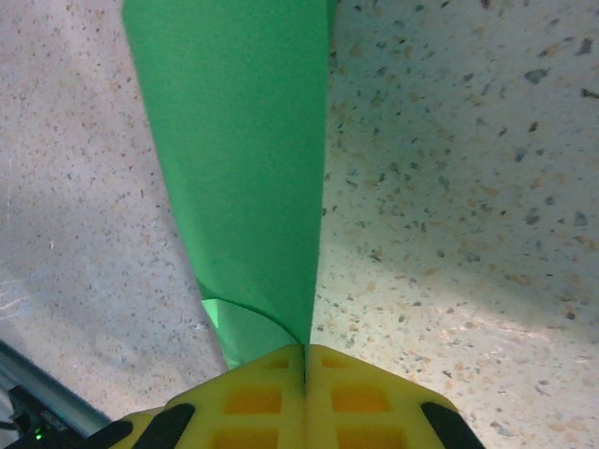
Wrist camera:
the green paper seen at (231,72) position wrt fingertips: Left by 1.0in, up by 2.5in, forward by 2.7in
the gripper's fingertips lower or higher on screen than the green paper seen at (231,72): Lower
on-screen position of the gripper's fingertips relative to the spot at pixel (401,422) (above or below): Above
